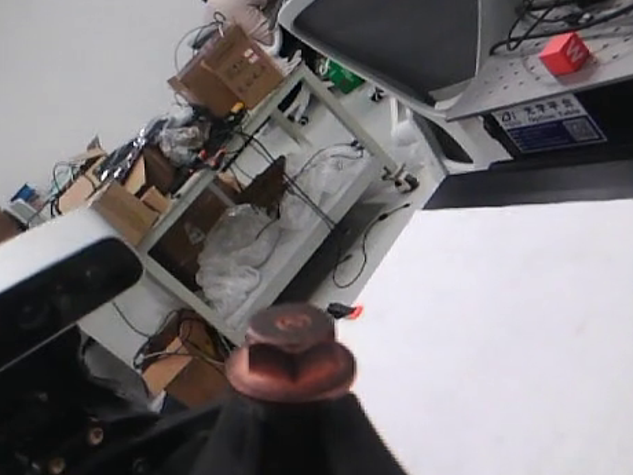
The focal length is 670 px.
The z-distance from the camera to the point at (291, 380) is 0.10m.
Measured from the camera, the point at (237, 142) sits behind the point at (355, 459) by 2.32m.
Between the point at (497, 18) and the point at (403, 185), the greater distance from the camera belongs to the point at (403, 185).
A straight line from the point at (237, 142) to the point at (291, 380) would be 2.36m long.
